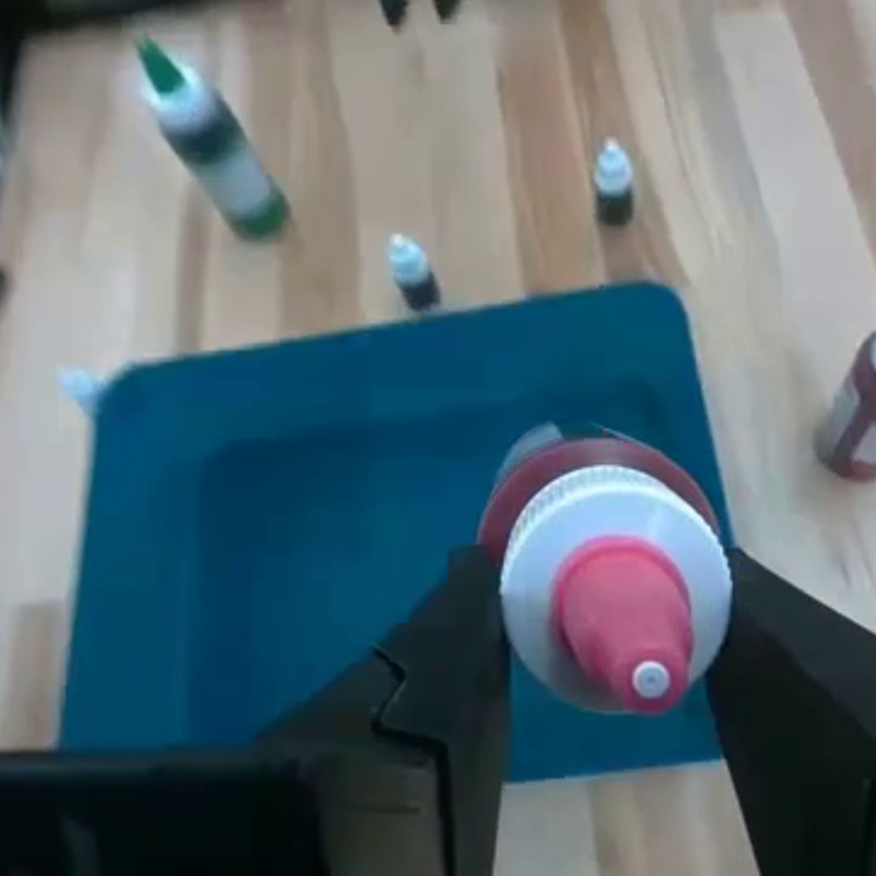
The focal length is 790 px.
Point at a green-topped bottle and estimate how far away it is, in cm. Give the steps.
Location: (198, 122)
Opposite edges: (139, 45), (277, 230)
Size in pixels = √((277 − 139)² + (230 − 45)²) = 231 px
True size ≈ 11.3 cm
Depth = focal length × true size ÷ size in pixels = 790 × 11.3 ÷ 231 = 38.6 cm
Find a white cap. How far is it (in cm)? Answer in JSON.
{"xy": [614, 171], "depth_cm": 39.2}
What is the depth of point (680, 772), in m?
0.32
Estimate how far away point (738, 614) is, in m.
0.09
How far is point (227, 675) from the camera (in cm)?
35.5
